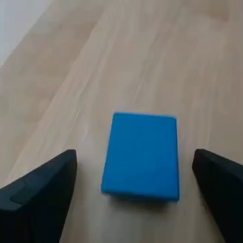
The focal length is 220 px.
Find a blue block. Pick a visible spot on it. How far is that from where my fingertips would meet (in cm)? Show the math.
Where the fingertips would meet: pixel (134, 162), depth ≈ 11.0 cm
Blue block: pixel (140, 156), depth ≈ 8.0 cm
Ahead = object depth - fingertip depth = 8.0 - 11.0 = -3.0 cm
Right of the fingertips ≈ 0.0 cm
Down from the fingertips ≈ -0.7 cm
Straight-line distance = √(ahead² + right² + down²) = √((-3.0)² + 0.0² + (-0.7)²) = 3.1 cm
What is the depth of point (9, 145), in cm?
11.3
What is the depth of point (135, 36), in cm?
14.6
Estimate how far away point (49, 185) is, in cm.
7.5
